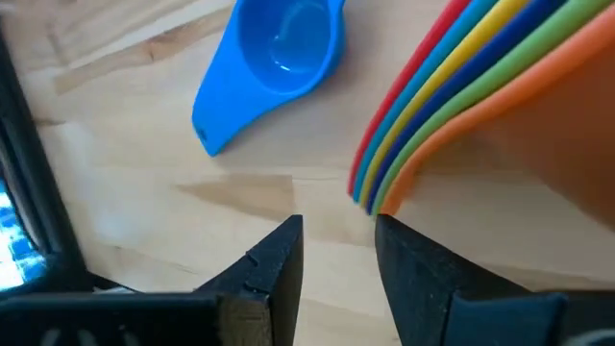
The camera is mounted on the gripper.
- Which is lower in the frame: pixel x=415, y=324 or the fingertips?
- pixel x=415, y=324
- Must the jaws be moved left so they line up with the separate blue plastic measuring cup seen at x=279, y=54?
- yes
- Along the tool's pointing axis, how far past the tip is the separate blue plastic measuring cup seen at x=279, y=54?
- 59 mm
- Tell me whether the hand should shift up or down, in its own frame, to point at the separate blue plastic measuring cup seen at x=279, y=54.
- up
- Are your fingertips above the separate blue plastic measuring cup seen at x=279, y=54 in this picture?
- no
